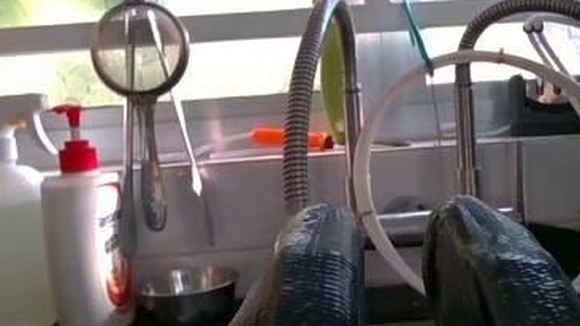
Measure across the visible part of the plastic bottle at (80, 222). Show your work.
Physical size ≈ 5.6 cm
Edges: (44, 227), (118, 218)
Apparent size = √((118 - 44)² + (227 - 218)²) = 75 px
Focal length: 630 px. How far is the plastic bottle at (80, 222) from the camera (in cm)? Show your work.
Depth = focal length · physical size / apparent size = 630 · 5.6 / 75 = 47.0 cm
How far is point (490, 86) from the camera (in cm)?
61.5
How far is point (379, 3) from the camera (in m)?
0.579
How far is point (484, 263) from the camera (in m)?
0.074
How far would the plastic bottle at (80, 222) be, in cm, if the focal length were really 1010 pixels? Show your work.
Depth = focal length · physical size / apparent size = 1010 · 5.6 / 75 = 75.4 cm
